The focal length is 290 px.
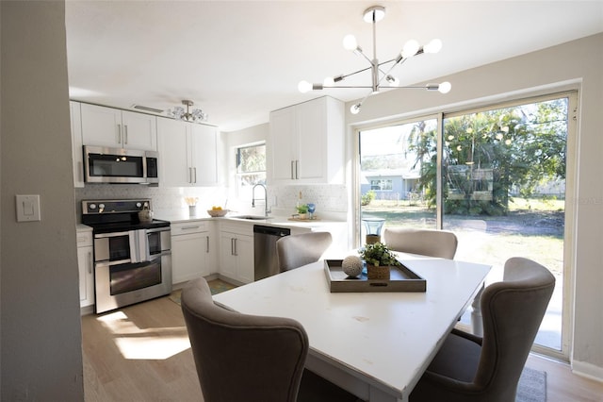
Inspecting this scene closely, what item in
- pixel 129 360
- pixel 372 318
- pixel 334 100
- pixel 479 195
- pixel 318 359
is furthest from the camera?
pixel 334 100

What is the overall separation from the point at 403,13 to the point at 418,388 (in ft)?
6.10

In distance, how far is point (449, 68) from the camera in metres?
2.40

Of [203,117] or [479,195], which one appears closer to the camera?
[479,195]

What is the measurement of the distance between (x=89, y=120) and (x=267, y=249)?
240 cm

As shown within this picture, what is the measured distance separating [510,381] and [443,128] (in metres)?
2.24

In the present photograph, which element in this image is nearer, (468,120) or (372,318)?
(372,318)

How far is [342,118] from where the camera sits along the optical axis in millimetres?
3270

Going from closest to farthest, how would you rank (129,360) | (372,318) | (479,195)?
(372,318)
(129,360)
(479,195)

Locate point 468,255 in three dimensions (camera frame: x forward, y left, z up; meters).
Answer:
(2.62, -1.51, -0.49)

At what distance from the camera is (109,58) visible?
2.17 metres

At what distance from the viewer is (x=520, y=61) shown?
218 cm

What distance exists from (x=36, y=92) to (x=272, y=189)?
122 inches

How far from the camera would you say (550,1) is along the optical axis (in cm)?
155

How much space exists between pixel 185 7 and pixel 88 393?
236 cm

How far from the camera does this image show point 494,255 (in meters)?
2.50

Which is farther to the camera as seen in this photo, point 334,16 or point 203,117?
point 203,117

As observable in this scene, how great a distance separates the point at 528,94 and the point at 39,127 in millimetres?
3111

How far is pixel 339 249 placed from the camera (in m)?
3.21

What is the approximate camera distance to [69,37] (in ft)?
6.07

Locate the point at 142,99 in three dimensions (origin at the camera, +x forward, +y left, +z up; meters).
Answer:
(3.09, 1.69, 1.08)

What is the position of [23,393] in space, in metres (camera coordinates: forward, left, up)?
(1.25, 1.20, -0.83)

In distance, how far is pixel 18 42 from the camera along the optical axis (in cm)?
121
